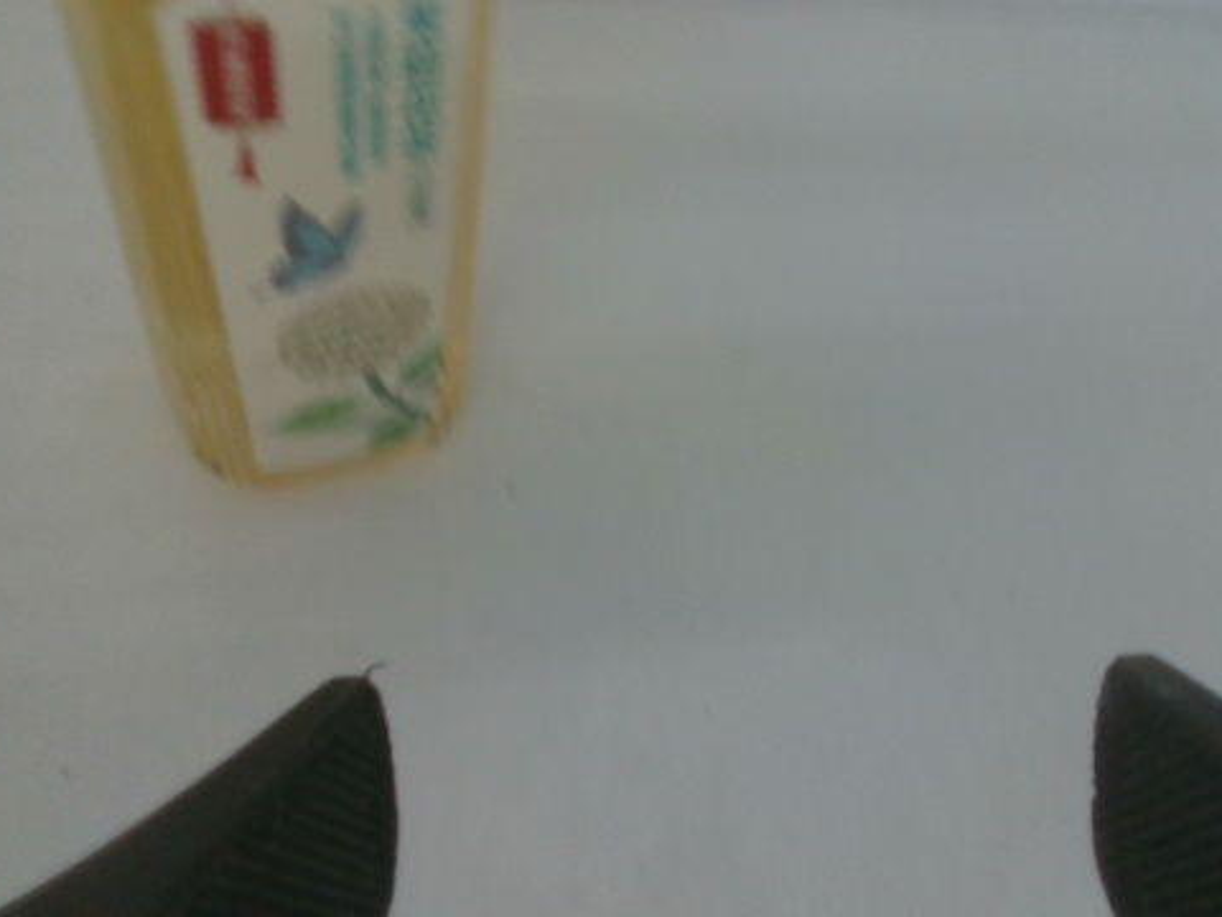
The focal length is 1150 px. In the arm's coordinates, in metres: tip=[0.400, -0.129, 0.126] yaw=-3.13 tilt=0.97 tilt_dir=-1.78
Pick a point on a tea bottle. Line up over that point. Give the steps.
Tea bottle: pixel (294, 230)
Going straight down, the gripper lands: below the image
Gap right in the image ≈ -0.059 m
Gap up in the image ≈ 0.095 m
Image right, in the arm's axes = (cos(yaw), sin(yaw)) = (cos(-3.13), sin(-3.13)) = (-1.000, -0.012)
Image up, in the arm's axes = (-sin(yaw), cos(yaw)) = (0.012, -1.000)
Move = gap right × image right + gap up × image up = -0.059 × (-1.000, -0.012) + 0.095 × (0.012, -1.000) = (0.060, -0.094) m
Target = tip + move = (0.400, -0.129) + (0.060, -0.094) = (0.460, -0.223) m
Length of the move = √(0.060² + (-0.094)²) = 0.112 m
Lined up before the move (within 0.02 m)? 0.112 ≥ 0.02, so no
